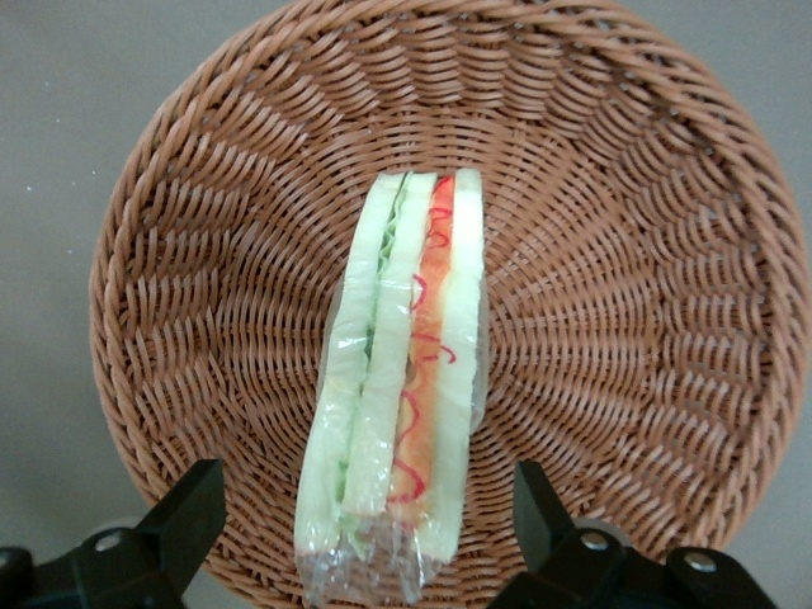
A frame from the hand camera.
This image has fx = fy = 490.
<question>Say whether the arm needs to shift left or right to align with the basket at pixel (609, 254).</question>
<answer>right</answer>
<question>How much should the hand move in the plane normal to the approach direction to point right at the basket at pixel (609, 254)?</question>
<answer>right: 4.1 in / up: 2.6 in</answer>
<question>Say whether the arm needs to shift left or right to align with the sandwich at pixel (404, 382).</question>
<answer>right</answer>
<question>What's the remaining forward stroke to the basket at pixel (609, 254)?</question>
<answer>2.9 in</answer>
